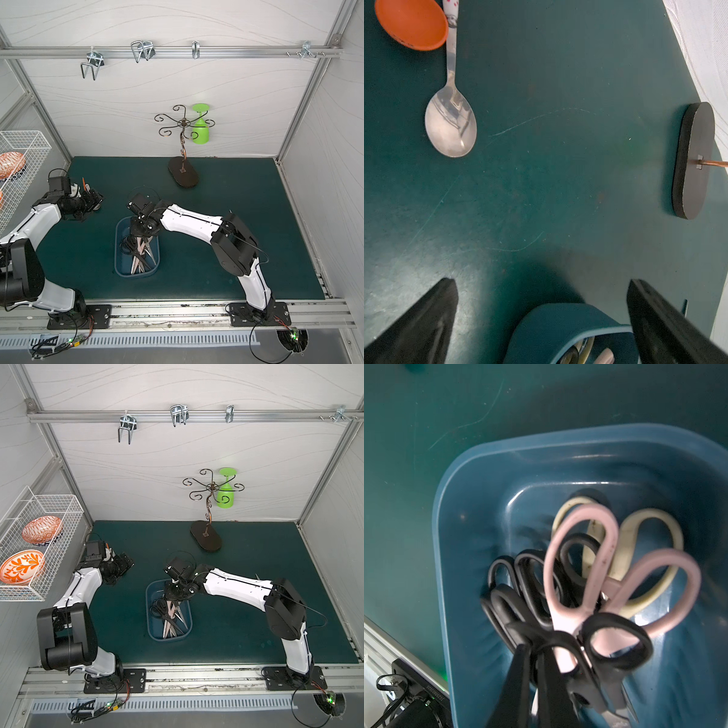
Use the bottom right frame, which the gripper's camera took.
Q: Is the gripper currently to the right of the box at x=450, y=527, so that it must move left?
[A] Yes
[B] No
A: [A]
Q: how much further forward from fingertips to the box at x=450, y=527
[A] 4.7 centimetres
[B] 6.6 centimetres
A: [B]
